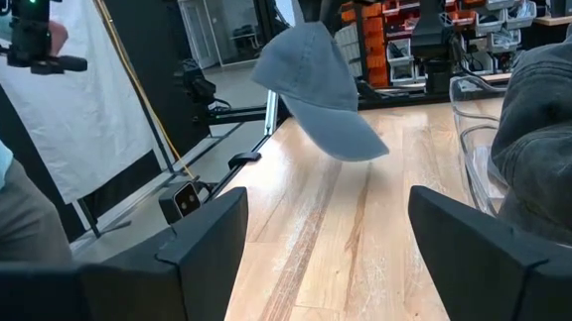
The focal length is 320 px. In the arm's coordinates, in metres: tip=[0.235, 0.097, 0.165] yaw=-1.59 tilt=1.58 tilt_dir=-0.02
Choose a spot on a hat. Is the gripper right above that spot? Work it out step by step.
Hat: at (319, 88)
Going straight down, the gripper lands: below the picture
Gap right in the picture ≈ 0.013 m
Gap up in the picture ≈ 0.329 m
Picture right, in the arm's axes = (cos(yaw), sin(yaw)) = (cos(-1.59), sin(-1.59)) = (-0.019, -1.000)
Picture up, in the arm's axes = (-sin(yaw), cos(yaw)) = (1.000, -0.019)
Move = gap right × picture right + gap up × picture up = 0.013 × (-0.019, -1.000) + 0.329 × (1.000, -0.019) = (0.329, -0.019) m
Goal = tip + move = (0.235, 0.097) + (0.329, -0.019) = (0.564, 0.078) m
Distance to move = √(0.329² + (-0.019)²) = 0.330 m
Lined up (within 0.02 m)? 0.330 ≥ 0.02, so no
